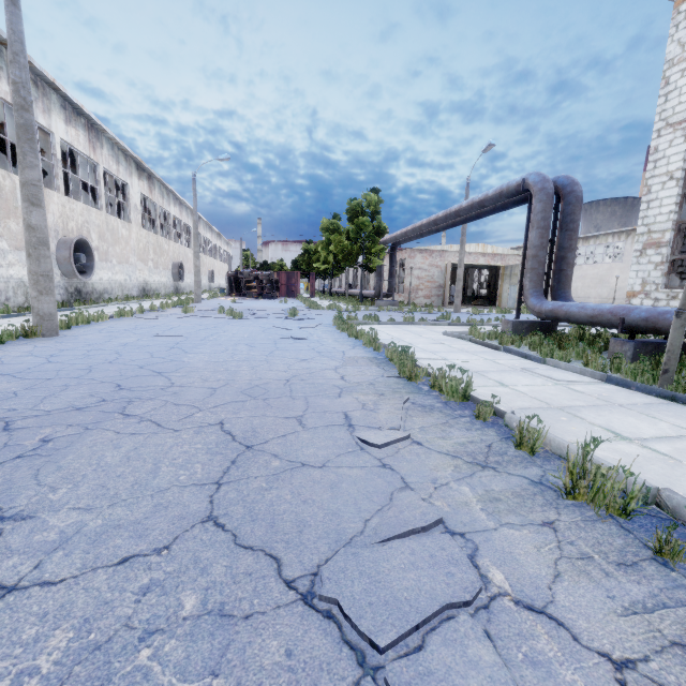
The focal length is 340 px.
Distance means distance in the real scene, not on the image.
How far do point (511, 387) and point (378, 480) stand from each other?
3720mm

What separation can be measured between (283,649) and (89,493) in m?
1.83

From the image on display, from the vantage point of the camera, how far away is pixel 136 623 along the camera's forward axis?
1504 mm

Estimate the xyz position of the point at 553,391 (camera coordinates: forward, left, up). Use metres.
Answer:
(5.33, -3.27, -0.76)

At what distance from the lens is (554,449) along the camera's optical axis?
3.24 meters

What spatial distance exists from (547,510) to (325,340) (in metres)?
7.63

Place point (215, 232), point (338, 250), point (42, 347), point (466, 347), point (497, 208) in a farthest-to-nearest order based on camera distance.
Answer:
point (215, 232), point (338, 250), point (497, 208), point (466, 347), point (42, 347)

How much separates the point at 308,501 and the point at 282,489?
0.24 meters

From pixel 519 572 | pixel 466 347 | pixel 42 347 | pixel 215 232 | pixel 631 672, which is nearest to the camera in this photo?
pixel 631 672

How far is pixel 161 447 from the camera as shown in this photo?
3.10m

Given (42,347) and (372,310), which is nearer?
(42,347)

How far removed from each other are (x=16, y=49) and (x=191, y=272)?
3528 centimetres

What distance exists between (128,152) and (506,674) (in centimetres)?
2987

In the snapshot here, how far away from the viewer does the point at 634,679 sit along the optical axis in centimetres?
135

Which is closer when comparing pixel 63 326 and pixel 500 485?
pixel 500 485

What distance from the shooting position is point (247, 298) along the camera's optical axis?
36062mm

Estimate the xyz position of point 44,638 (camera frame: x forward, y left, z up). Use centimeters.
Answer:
(143, 124, -123)

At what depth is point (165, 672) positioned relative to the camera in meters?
1.32

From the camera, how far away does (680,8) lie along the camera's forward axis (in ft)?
35.0

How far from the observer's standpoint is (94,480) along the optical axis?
8.38ft

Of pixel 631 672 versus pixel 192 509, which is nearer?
pixel 631 672

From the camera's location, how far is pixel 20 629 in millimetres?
1459

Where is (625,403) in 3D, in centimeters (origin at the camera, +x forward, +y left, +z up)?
(486, -400, -86)
